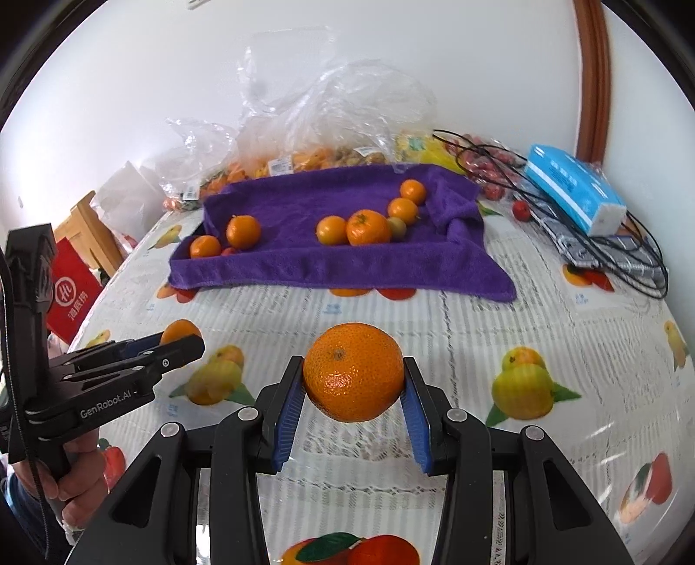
farther from lens, the surface at (x=388, y=153) or the surface at (x=397, y=222)	the surface at (x=388, y=153)
farther from lens, the surface at (x=517, y=266) or the surface at (x=512, y=371)	the surface at (x=517, y=266)
measured depth of the surface at (x=373, y=501)	12cm
larger camera distance the surface at (x=401, y=83) or the surface at (x=515, y=397)	the surface at (x=401, y=83)
the surface at (x=373, y=501) ↔ the surface at (x=512, y=371) distance	13cm
the surface at (x=517, y=266) to the surface at (x=515, y=397) dist	14cm
